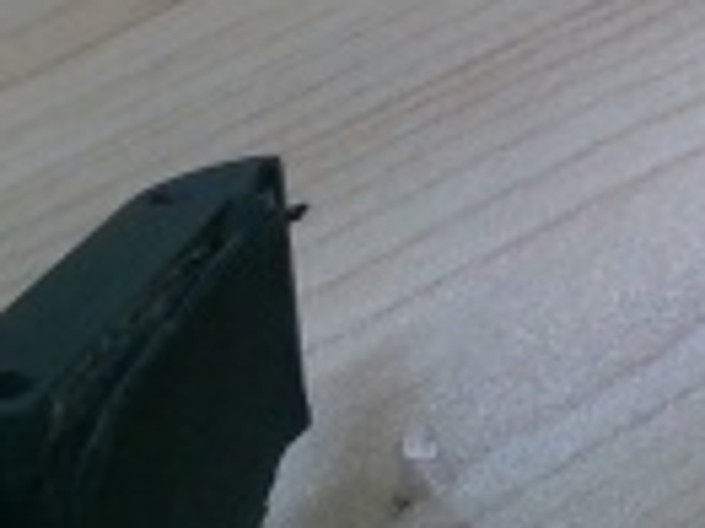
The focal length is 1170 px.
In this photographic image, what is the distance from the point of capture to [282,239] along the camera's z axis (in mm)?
98

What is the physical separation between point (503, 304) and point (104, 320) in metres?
0.062

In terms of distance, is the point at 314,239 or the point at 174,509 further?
the point at 314,239

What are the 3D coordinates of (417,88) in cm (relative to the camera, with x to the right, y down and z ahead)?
(0.8, -2.1, 14.0)

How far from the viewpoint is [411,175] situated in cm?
13.6

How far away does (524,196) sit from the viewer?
0.133 metres

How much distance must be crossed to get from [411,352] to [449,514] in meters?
0.018

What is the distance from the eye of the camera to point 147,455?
0.255 ft

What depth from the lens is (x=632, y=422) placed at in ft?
0.400

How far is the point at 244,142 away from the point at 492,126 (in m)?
0.029

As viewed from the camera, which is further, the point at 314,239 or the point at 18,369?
the point at 314,239

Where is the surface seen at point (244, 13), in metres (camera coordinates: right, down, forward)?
(-0.013, -0.031, 0.147)

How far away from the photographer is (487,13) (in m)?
0.141

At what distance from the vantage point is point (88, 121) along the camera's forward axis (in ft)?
0.478

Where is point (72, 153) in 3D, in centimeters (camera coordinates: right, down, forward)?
(-3.1, -1.3, 14.5)

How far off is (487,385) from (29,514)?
0.213 feet

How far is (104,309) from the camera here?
0.253 ft

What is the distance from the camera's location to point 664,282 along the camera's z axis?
12.6 cm

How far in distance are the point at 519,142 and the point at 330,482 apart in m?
0.043

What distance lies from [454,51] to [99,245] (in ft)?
0.218
